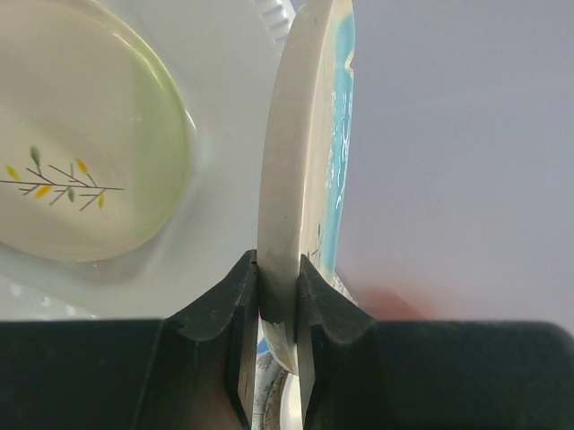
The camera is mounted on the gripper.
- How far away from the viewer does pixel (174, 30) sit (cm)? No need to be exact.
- 31 centimetres
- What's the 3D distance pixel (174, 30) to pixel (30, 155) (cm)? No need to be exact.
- 16 centimetres
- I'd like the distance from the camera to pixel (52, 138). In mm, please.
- 267 millimetres
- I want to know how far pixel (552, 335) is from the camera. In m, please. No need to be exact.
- 0.03 metres
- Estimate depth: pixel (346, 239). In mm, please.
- 626 millimetres
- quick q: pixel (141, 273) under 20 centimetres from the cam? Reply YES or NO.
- NO
